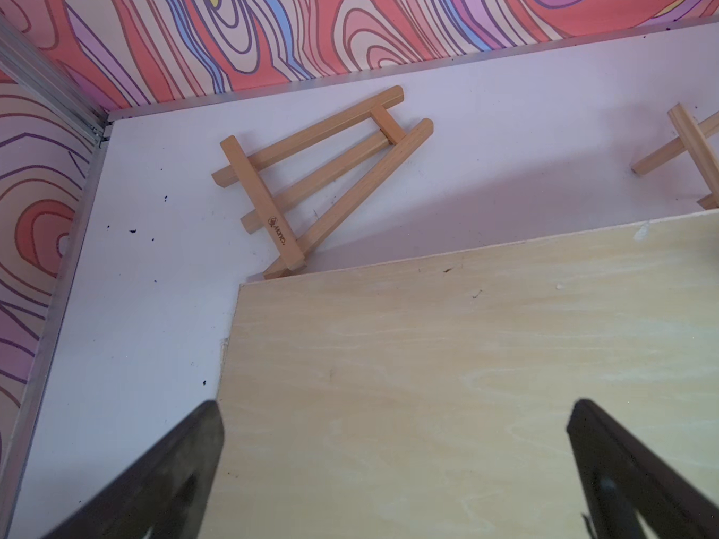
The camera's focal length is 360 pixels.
How far ahead of the fingertips, along the approach axis, is the small brown easel @ 271,204? Round it.
31 centimetres
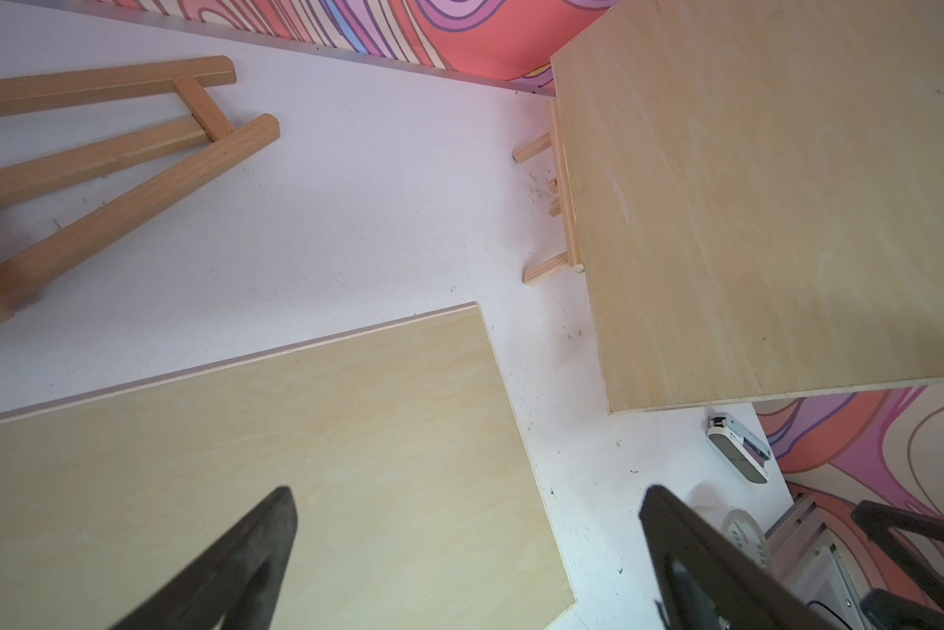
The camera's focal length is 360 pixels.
How far ahead of the fingertips, along the approach axis, is the large pale wooden board @ 768,121? Round it.
27 centimetres
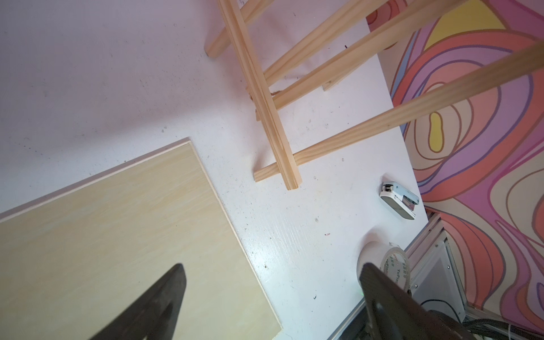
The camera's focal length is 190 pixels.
How far ahead of the fingertips, along the approach axis, is the board @ 93,241? Round it.
9 centimetres
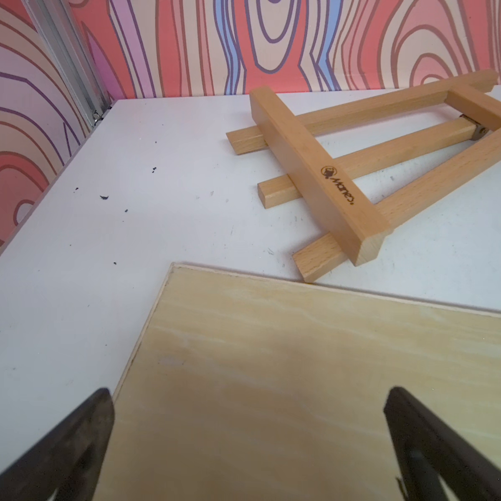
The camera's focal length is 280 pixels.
How far ahead of the fingertips, along the approach axis, is the large pale wooden board @ 268,366? Round it.
5 centimetres
